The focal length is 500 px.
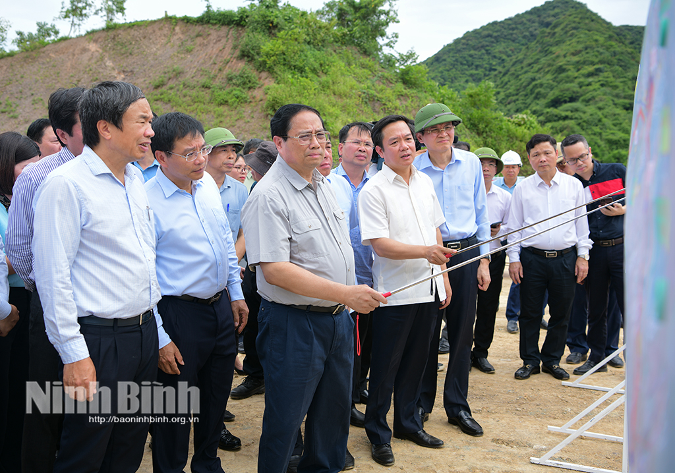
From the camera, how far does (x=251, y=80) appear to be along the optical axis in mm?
21578

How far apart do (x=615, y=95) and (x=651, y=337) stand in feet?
108

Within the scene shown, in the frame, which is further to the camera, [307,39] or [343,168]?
[307,39]

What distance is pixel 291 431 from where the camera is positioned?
2.42 m

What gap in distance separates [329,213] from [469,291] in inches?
60.6

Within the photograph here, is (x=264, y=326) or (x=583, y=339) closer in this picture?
(x=264, y=326)

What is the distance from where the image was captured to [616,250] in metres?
4.87

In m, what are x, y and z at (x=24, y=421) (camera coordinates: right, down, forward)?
(-1.66, 0.98, 2.67)

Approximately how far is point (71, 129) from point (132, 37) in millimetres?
27261

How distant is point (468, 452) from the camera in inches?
131

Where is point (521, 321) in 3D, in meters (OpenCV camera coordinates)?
(1.79, 0.83, 4.93)

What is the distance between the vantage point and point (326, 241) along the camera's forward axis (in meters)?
2.50

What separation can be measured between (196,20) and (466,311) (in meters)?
26.1

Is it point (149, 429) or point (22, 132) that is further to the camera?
point (22, 132)

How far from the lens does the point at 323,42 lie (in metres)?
23.1

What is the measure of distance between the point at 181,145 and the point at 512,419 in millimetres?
3135

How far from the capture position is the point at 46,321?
1.97 m

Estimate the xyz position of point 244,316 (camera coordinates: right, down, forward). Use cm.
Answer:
(-57, 49, 308)

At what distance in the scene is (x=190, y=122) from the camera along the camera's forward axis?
2828mm

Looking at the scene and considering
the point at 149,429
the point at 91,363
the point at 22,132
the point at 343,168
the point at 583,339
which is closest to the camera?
the point at 91,363

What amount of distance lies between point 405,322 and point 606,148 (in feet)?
82.2

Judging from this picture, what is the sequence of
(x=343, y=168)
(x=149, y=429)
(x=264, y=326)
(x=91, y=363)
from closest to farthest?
(x=91, y=363), (x=264, y=326), (x=149, y=429), (x=343, y=168)

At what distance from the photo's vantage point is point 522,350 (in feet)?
16.1
